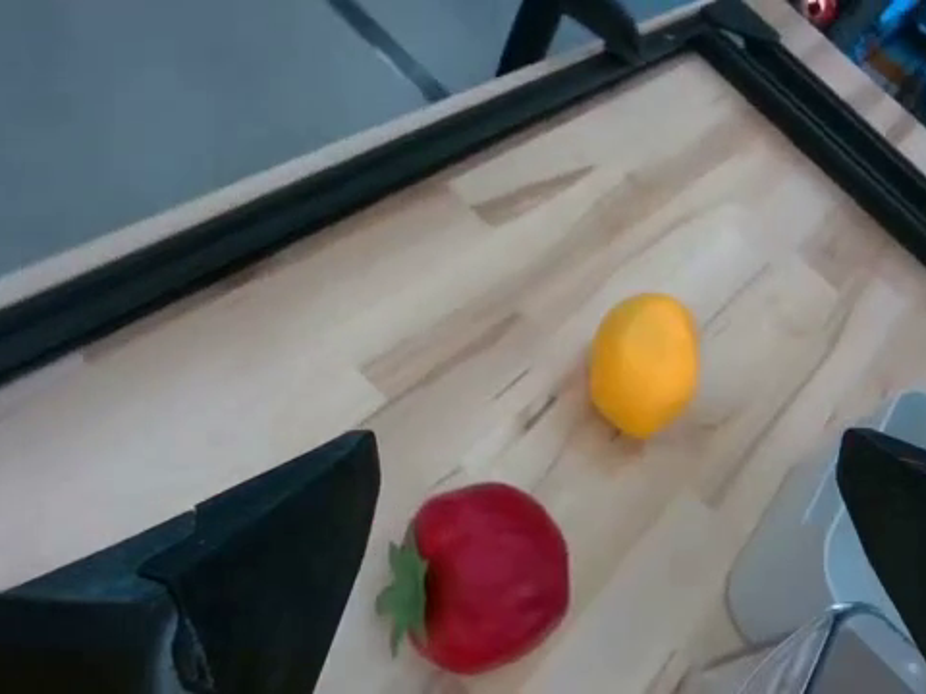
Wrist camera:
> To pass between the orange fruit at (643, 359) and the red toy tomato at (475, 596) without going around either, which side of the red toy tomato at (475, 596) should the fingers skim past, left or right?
right
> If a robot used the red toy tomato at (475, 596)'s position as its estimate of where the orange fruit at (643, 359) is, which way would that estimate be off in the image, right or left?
left
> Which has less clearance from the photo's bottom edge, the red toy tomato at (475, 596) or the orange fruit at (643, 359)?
the red toy tomato
